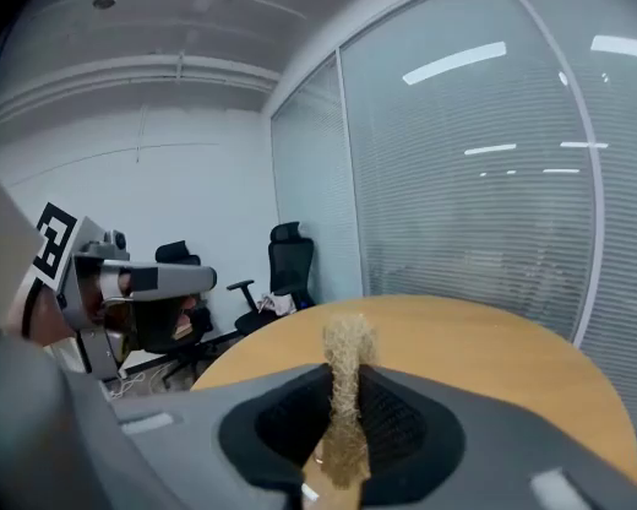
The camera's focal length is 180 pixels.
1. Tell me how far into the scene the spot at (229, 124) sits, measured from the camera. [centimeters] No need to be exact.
About 188 centimeters.
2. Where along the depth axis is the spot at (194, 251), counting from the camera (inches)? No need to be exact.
69 inches, roughly.
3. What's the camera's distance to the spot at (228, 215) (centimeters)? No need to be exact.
Depth: 190 centimeters.
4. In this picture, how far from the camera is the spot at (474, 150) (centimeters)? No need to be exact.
Looks like 52 centimeters.
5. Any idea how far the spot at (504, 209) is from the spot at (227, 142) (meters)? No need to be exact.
Just about 2.45 meters.
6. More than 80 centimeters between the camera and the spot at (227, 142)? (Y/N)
Y
